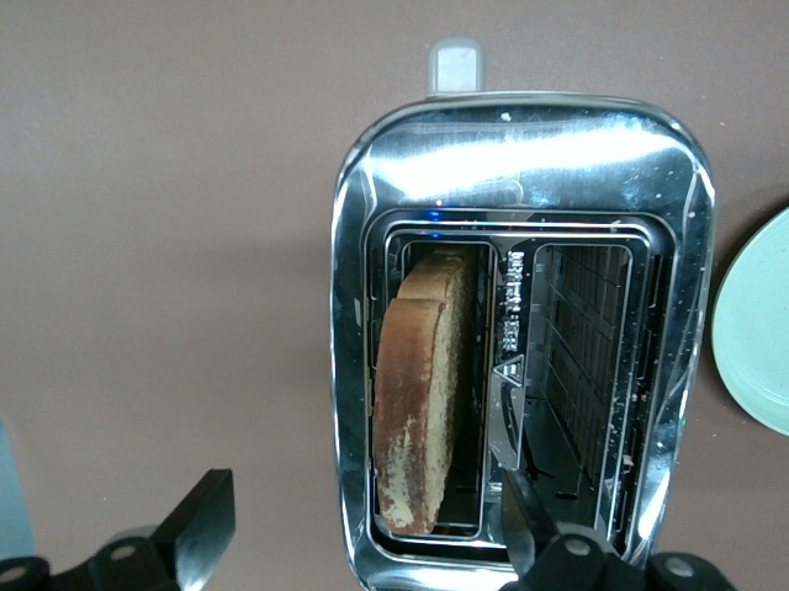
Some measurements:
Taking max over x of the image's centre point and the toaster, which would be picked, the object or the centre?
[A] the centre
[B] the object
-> B
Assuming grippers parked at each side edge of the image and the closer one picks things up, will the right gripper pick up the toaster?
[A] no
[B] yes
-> B
